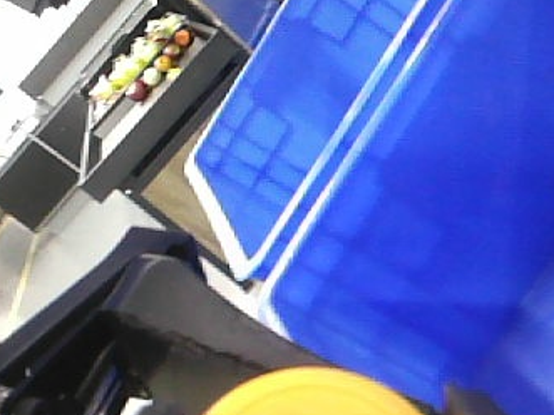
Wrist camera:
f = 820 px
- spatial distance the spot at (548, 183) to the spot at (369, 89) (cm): 13.1
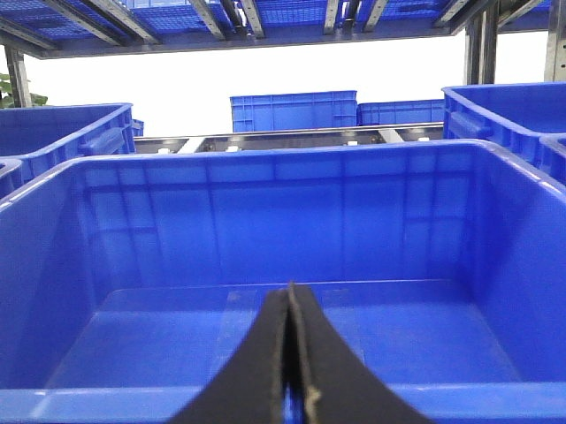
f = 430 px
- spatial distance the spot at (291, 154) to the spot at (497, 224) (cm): 20.3
